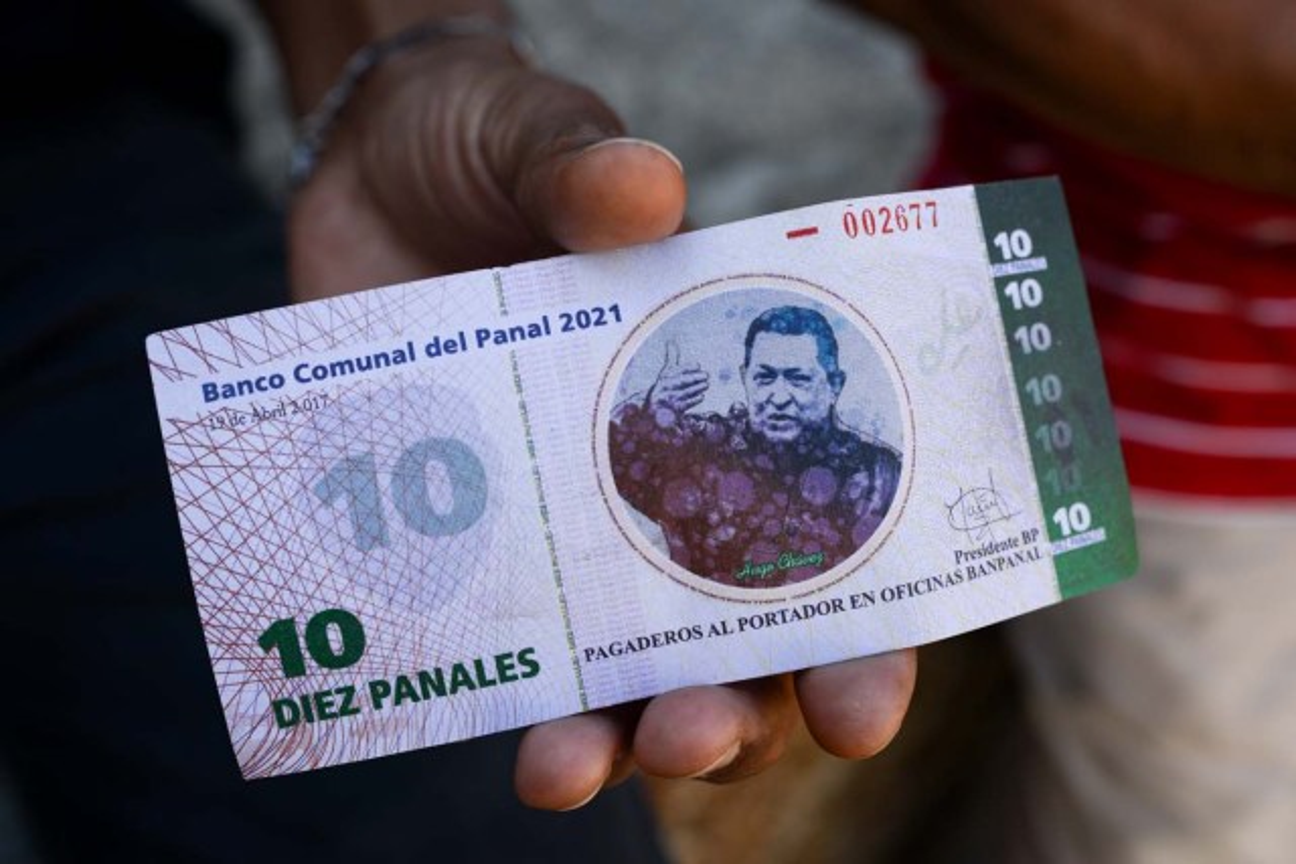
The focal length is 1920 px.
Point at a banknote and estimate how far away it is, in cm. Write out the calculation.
Position in the image: (642, 472)
Edge pixels: (189, 561), (1104, 383)
Size in the image = √((1104 − 189)² + (561 − 383)²) = 932 px
Real size ≈ 14.6 cm
Depth = focal length × real size / size in the image = 1920 × 14.6 / 932 = 30.1 cm
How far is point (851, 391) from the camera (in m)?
0.304
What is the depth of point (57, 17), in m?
0.400
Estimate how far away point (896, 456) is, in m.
0.305
